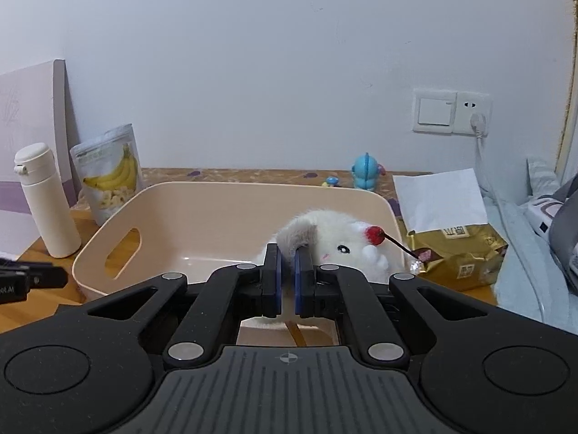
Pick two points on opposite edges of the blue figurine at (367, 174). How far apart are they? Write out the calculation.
Real size ≈ 4.9 cm
Edge pixels: (354, 164), (376, 180)
Apparent size = sqrt((376 - 354)^2 + (180 - 164)^2) = 27 px
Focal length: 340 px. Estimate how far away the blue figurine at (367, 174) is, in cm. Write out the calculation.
Distance = focal length * real size / apparent size = 340 * 4.9 / 27 = 61.7 cm
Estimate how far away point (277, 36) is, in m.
0.59
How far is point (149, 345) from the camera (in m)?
0.06
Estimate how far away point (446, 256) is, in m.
0.33
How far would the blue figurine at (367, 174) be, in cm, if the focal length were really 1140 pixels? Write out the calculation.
Distance = focal length * real size / apparent size = 1140 * 4.9 / 27 = 206.9 cm
